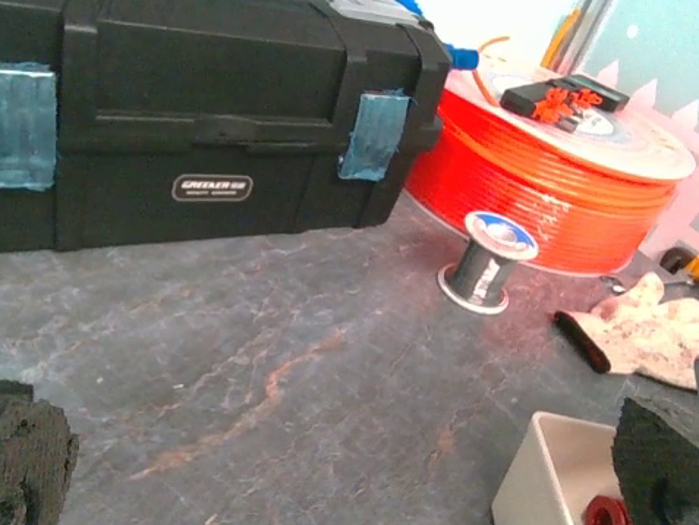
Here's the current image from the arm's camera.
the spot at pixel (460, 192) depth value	57.1 cm.
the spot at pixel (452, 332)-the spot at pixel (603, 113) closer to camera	The spot at pixel (452, 332).
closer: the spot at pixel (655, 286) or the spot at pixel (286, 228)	The spot at pixel (286, 228).
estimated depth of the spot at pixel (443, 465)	34.8 cm.
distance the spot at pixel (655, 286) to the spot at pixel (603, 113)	22.1 cm.
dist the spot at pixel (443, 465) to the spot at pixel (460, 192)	29.9 cm.
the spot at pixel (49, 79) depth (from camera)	31.4 cm.
